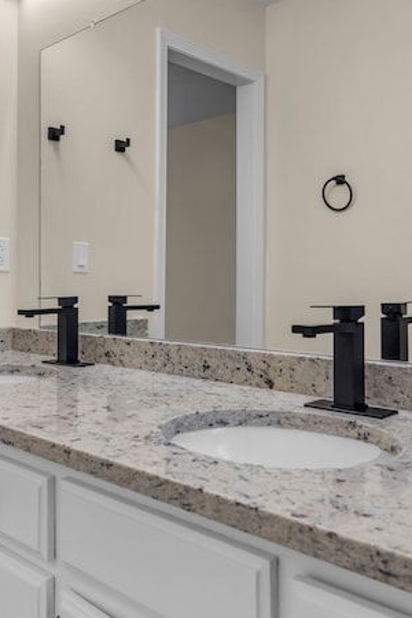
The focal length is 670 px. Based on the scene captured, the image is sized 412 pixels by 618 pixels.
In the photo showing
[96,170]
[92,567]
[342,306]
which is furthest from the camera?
[96,170]

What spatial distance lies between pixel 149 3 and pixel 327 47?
0.66 m

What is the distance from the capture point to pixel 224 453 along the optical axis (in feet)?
3.85

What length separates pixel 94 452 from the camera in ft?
3.09

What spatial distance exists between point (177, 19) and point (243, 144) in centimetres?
44

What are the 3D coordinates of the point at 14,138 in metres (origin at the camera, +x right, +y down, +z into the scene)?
(-0.66, -0.59, 2.30)

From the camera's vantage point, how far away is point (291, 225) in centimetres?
144

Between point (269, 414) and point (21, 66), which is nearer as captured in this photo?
point (269, 414)

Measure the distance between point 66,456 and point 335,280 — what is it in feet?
2.18

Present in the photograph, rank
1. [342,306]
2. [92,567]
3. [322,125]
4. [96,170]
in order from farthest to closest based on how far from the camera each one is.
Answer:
1. [96,170]
2. [322,125]
3. [342,306]
4. [92,567]

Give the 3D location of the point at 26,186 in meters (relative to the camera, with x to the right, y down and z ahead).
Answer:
(-0.61, -0.42, 2.29)

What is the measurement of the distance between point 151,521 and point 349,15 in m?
1.04

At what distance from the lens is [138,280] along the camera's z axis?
1850 millimetres

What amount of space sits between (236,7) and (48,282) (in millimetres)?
1097

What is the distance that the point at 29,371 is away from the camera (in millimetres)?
1849

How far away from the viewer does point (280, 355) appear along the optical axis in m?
1.43

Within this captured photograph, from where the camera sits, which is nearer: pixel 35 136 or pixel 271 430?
pixel 271 430

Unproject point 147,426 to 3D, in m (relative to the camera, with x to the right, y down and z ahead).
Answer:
(-0.09, 0.19, 1.10)

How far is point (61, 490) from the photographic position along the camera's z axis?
1.05 metres

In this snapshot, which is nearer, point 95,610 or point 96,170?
point 95,610

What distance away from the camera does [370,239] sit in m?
1.30

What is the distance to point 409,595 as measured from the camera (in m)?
0.63

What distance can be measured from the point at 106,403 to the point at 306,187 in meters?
0.61
